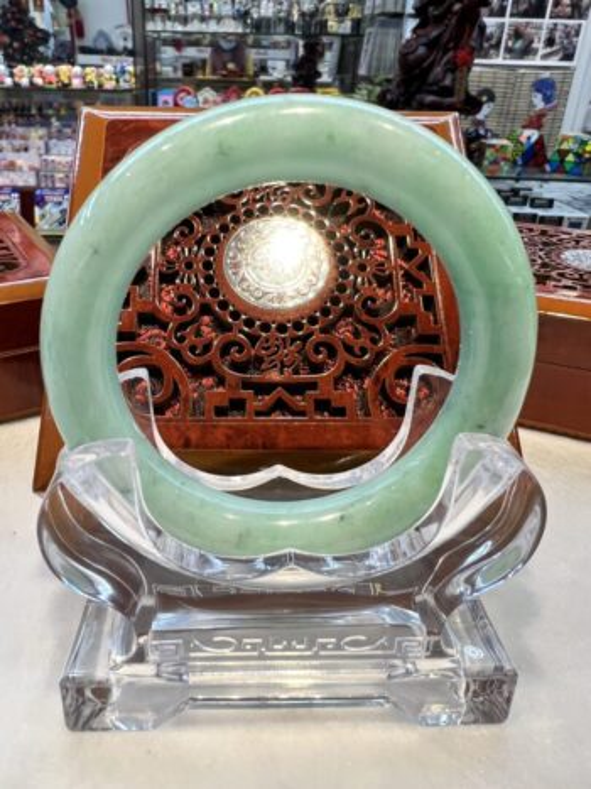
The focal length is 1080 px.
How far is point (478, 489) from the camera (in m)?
0.162
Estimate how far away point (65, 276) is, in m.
0.157
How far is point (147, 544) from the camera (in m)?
0.161
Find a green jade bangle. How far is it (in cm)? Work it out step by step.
Position in the image: (292, 157)
Edges: (43, 333), (529, 276)
Size in the image = sqrt((529 - 43)^2 + (333 - 276)^2) = 489 px
Actual size ≈ 7.2 cm
Distance from the camera = focal length * actual size / size in the image = 1080 * 7.2 / 489 = 15.9 cm
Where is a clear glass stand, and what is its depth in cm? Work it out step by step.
Position in the image: (287, 597)
Edges: (70, 587), (525, 561)
Size in the image = sqrt((525 - 70)^2 + (587 - 561)^2) = 456 px
Actual size ≈ 7.1 cm
Distance from the camera = focal length * actual size / size in the image = 1080 * 7.1 / 456 = 16.8 cm
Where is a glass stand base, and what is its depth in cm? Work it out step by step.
Position in the image: (284, 663)
Edges: (68, 663), (510, 663)
Size in the image = 510 - 68 = 442 px
Actual size ≈ 7.0 cm
Distance from the camera = focal length * actual size / size in the image = 1080 * 7.0 / 442 = 17.1 cm
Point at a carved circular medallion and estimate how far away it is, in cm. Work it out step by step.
Position in the image: (277, 264)
Edges: (223, 259), (331, 267)
Size in the image = sqrt((331 - 223)^2 + (267 - 259)^2) = 108 px
Actual size ≈ 2.2 cm
Distance from the camera = focal length * actual size / size in the image = 1080 * 2.2 / 108 = 22.0 cm
